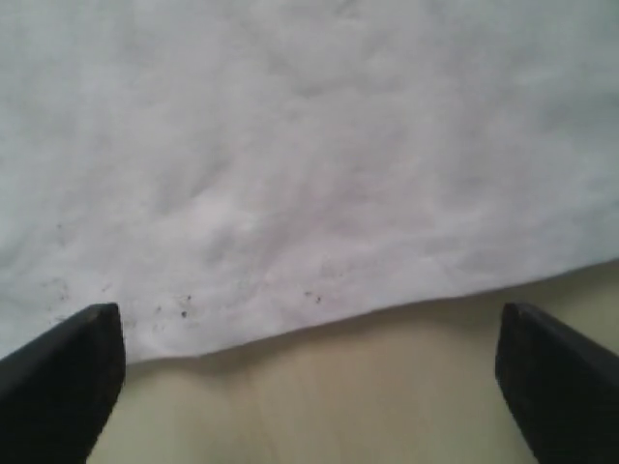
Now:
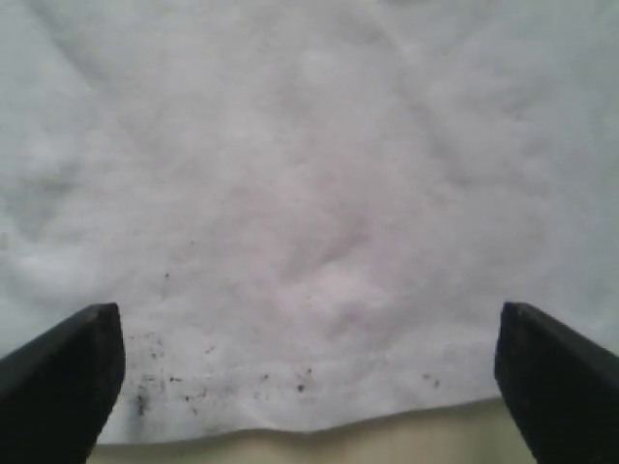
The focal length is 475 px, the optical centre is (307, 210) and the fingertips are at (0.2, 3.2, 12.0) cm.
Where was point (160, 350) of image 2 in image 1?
[66, 293]
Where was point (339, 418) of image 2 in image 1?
[226, 340]
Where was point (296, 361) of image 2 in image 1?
[179, 290]
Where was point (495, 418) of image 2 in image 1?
[387, 331]
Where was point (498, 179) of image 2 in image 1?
[345, 82]
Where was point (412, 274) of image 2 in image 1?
[278, 193]
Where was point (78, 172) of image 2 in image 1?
out of view
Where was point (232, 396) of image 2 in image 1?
[132, 330]
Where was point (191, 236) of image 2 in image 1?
[73, 187]
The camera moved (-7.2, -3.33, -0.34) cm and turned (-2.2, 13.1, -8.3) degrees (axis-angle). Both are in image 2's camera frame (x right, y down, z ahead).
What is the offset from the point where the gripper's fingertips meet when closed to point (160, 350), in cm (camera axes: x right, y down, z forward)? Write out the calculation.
Match in image 1: (66, 293)
Lens distortion: small
Without the rotation = (66, 293) rotated by (2.2, -13.1, 8.3) degrees = (-100, 236)
Shift in x = -100 - 160 = -260 px
Pixels from centre = -100 - 307 = -407 px
Depth = (focal length * move right - pixels from centre * move ahead) / shift = (475 * (-7.2) - (-407) * (-0.34)) / (-260) = (-3420 - 138.38) / (-260) = -3558.38 / (-260) = 13.7 cm
Right of the camera = (x - centre x) * depth / focal length = (160 - 307) * 13.7 / 475 = -4.2 cm
Down from the camera = (y - centre y) * depth / focal length = (350 - 210) * 13.7 / 475 = 4.0 cm
From the fingertips = (right, down, depth) - fingertips = (-4.2, 4.0, 13.7) - (0.2, 3.2, 12.0) = (-4.4, 0.8, 1.7) cm
Between the fingers? maybe
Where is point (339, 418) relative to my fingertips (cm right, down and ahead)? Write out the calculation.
Match in image 1: (226, 340)
Lens distortion: small
Without the rotation = (226, 340) rotated by (2.2, -13.1, 8.3) degrees = (91, 307)
Shift in x = 91 - 339 = -248 px
Pixels from centre = 91 - 307 = -216 px
Depth = (focal length * move right - pixels from centre * move ahead) / shift = (475 * (-7.2) - (-216) * (-0.34)) / (-248) = (-3420 - 73.44) / (-248) = -3493.44 / (-248) = 14.1 cm
Right of the camera = (x - centre x) * depth / focal length = (339 - 307) * 14.1 / 475 = 0.9 cm
Down from the camera = (y - centre y) * depth / focal length = (418 - 210) * 14.1 / 475 = 6.2 cm
From the fingertips = (right, down, depth) - fingertips = (0.9, 6.2, 14.1) - (0.2, 3.2, 12.0) = (0.7, 3.0, 2.1) cm
Between the fingers? no
